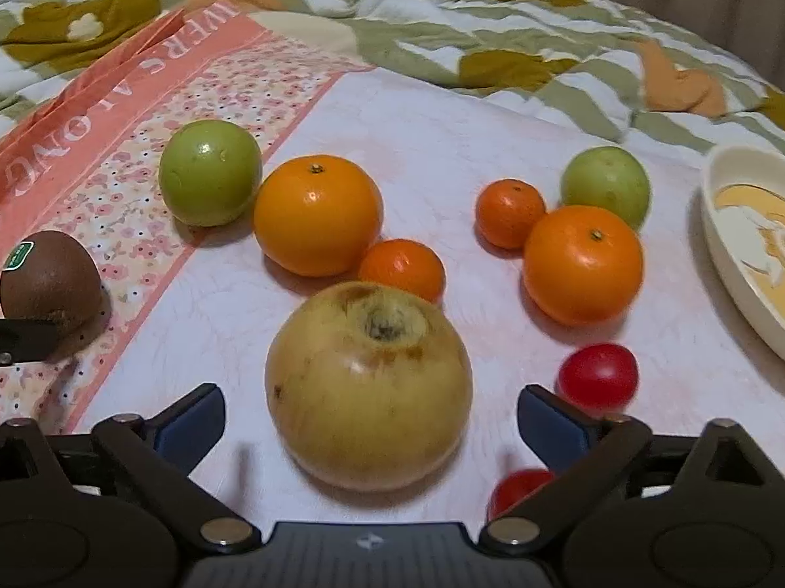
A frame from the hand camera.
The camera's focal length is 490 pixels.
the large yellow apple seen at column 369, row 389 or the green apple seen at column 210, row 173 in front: the large yellow apple
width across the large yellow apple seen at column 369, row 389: 68 millimeters
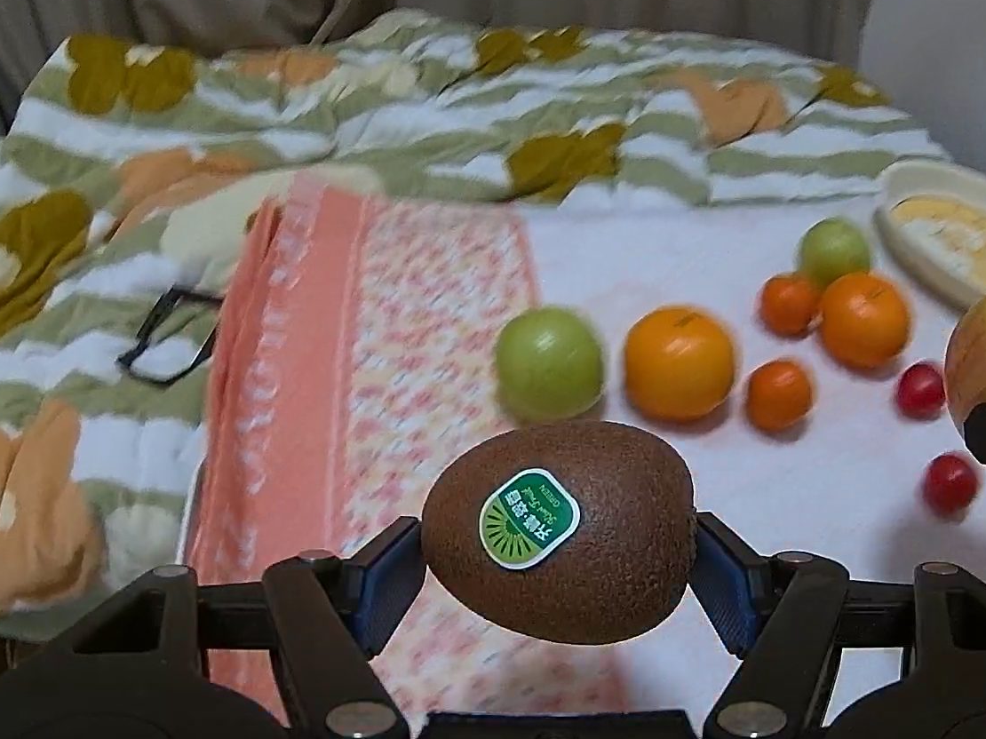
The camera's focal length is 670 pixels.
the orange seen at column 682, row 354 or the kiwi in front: the kiwi
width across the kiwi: 58 millimeters
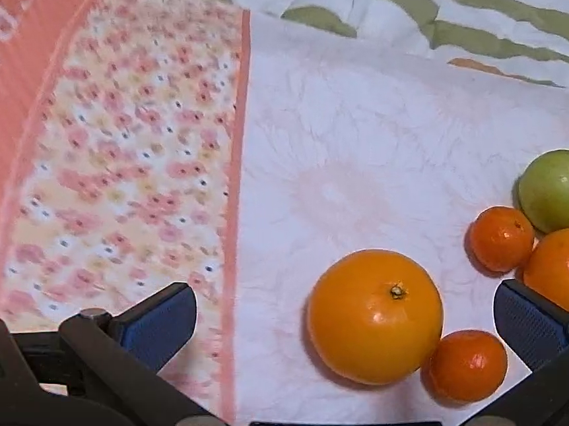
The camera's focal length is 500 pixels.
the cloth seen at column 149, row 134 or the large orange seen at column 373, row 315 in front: the large orange
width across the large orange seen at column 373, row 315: 57 millimeters
